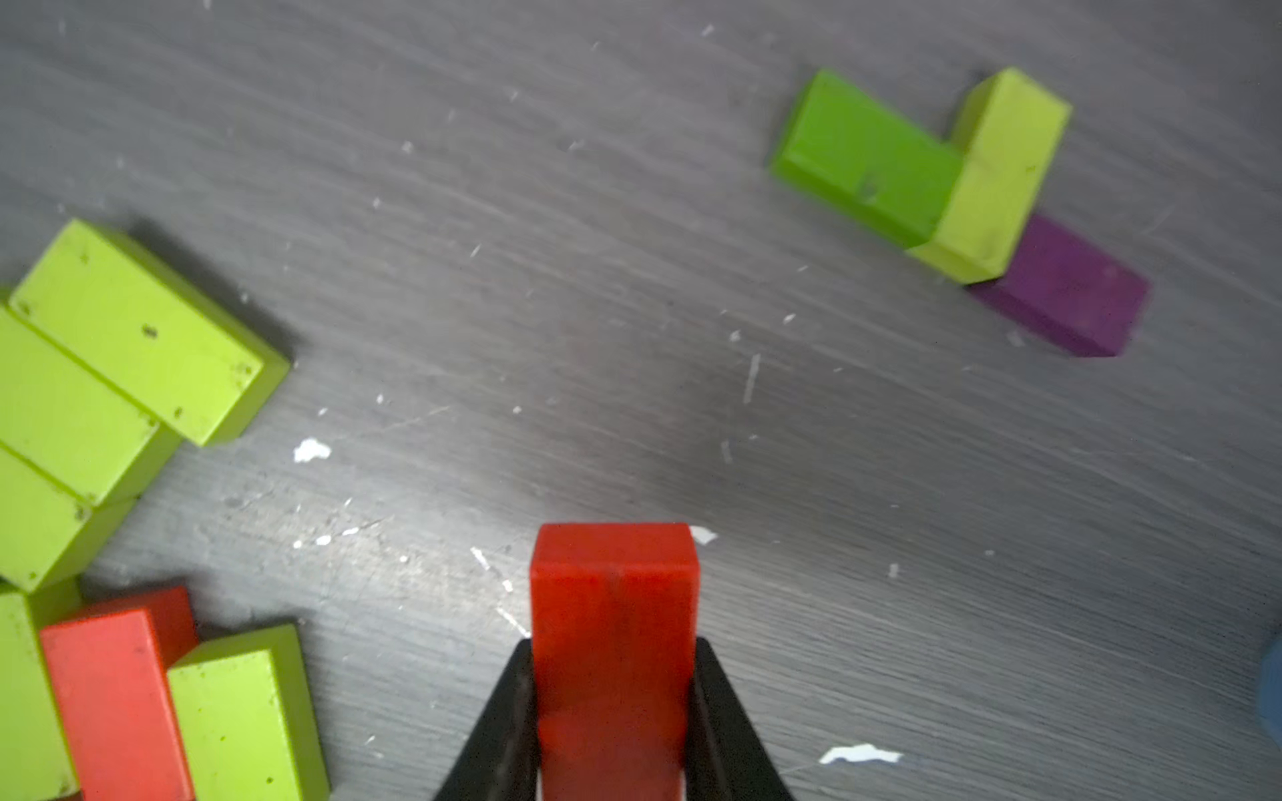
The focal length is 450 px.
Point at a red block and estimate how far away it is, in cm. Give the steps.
Pixel: (611, 574)
Edges: (533, 662), (693, 662)
Apparent size = 693 - 533 = 160 px
Physical size ~ 2.7 cm
Distance from the camera = focal length * physical size / apparent size = 450 * 2.7 / 160 = 7.6 cm
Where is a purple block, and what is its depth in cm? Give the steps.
Pixel: (1065, 290)
Edges: (1013, 258), (1131, 330)
Apparent size = sqrt((1131 - 1013)**2 + (330 - 258)**2) = 138 px
Physical size ~ 5.0 cm
Distance from the camera = focal length * physical size / apparent size = 450 * 5.0 / 138 = 16.3 cm
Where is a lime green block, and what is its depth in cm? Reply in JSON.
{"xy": [100, 296], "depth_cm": 12.2}
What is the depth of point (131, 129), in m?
0.133
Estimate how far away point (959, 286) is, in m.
0.164
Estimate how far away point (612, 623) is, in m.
0.073
